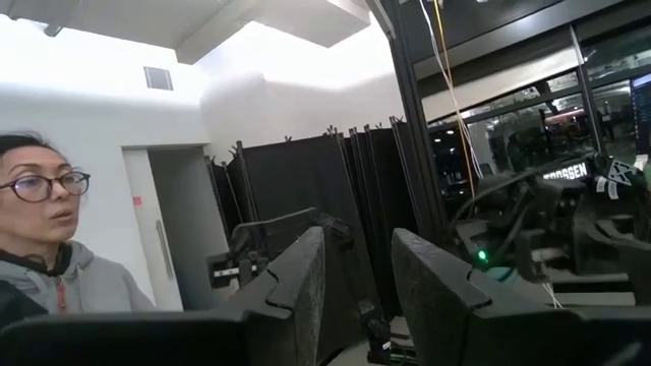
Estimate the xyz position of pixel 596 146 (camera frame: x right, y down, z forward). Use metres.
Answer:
(2.525, -0.348, 3.115)

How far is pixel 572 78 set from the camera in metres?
3.131

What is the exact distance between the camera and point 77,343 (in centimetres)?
3.6

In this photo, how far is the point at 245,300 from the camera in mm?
62

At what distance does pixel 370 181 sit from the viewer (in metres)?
3.021

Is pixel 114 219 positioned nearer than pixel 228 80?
Yes

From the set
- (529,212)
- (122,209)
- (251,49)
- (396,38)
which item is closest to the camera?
(529,212)

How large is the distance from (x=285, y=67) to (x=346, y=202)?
148.7 cm

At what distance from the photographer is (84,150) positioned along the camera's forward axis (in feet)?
8.773

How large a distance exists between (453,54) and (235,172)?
8.131ft

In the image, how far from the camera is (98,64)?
286.5 centimetres

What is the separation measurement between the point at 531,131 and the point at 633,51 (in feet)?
3.326

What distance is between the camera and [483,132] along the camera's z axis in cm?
350.6

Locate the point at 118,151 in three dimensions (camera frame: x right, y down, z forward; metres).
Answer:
(-1.864, -0.274, 2.855)

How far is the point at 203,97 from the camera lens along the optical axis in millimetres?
3460

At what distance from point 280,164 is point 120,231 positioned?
4.946 ft

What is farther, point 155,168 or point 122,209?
point 155,168
